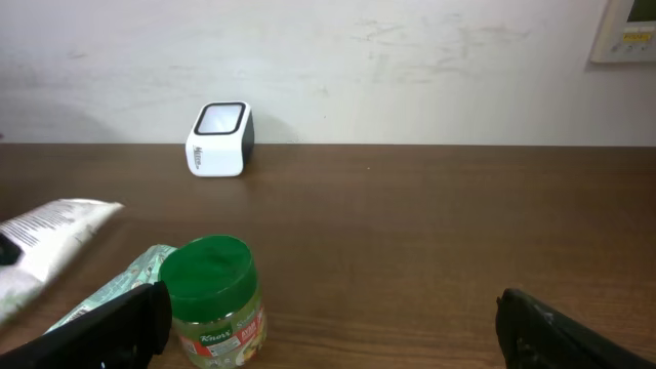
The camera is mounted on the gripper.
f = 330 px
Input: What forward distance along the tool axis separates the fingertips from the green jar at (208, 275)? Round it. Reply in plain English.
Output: Depth-wise, along the approach, the green jar at (208, 275) lies in front of the fingers by 4 inches.
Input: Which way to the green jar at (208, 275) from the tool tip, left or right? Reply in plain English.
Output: Measured against the claw, the green jar at (208, 275) lies left.
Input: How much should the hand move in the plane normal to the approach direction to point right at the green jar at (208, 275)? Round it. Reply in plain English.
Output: The sideways and vertical offset from the gripper's axis to the green jar at (208, 275) is 3 inches to the left and 3 inches down.
